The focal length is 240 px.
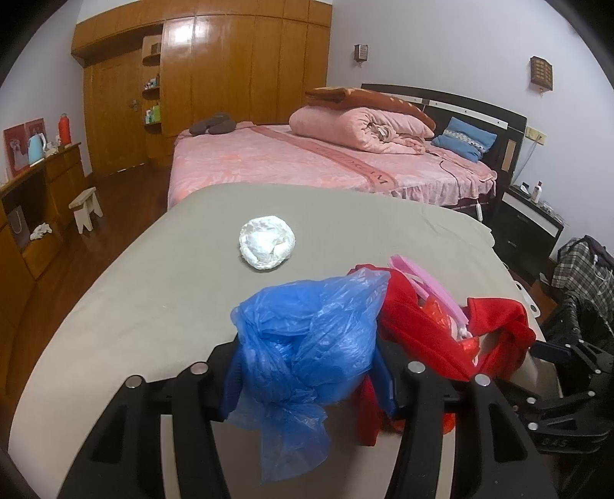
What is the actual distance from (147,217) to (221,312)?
1718 millimetres

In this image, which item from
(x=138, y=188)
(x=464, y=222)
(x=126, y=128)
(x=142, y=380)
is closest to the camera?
(x=142, y=380)

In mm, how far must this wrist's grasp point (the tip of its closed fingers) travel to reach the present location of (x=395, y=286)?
67

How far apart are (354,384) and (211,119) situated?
1936mm

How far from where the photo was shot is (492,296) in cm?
22.2

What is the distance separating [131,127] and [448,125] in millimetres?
3683

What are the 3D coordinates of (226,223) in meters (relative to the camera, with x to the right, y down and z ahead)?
(-0.108, -0.053, 0.304)

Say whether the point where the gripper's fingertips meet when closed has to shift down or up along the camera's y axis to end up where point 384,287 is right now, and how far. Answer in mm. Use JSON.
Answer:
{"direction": "up", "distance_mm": 22}

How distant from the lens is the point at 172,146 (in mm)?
2328

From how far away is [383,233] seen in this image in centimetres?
30.8

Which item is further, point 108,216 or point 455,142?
point 108,216

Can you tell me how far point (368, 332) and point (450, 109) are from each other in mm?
2193

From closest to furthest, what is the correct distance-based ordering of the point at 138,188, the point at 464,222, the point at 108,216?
the point at 464,222 < the point at 108,216 < the point at 138,188

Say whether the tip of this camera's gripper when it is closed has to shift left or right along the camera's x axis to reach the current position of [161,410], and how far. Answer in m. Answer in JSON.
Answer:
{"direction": "left", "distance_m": 0.051}

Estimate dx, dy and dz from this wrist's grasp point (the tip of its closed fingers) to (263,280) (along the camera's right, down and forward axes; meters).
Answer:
(-0.041, -0.017, 0.094)

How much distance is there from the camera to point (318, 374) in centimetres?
8.5

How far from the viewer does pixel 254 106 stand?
8.293 ft

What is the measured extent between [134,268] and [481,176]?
167.7 cm

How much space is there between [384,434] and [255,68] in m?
3.365

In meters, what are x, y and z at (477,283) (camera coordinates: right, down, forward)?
(0.216, 0.028, 0.239)

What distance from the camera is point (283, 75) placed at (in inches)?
94.29

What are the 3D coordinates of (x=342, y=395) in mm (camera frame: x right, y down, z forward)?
(16, 61, 95)

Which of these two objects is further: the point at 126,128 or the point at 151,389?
the point at 126,128

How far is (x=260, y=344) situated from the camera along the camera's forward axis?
9.3cm

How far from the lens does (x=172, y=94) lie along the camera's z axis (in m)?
1.915

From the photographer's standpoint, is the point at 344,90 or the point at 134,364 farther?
the point at 344,90

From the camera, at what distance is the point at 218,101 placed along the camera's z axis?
2.265m
